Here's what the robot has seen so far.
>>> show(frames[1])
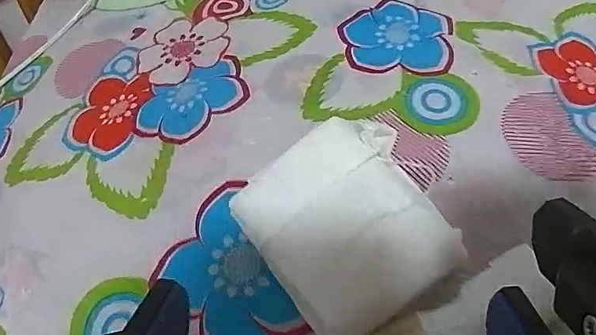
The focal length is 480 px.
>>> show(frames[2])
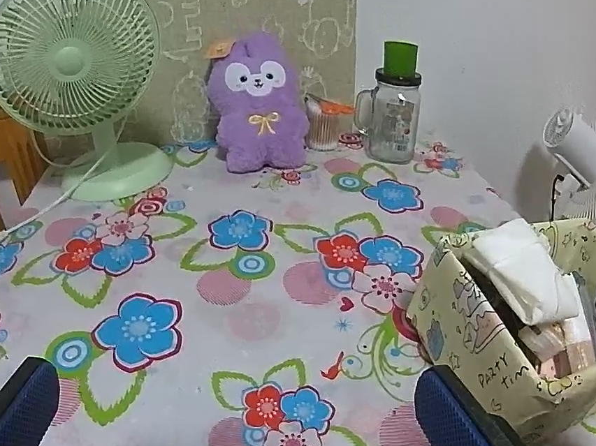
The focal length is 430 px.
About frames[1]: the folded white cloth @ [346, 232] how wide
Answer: 0.068 m
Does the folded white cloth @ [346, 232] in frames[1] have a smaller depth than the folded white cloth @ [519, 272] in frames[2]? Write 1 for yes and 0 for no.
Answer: 1
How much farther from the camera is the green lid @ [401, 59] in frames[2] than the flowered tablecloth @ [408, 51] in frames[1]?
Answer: 0.258 m
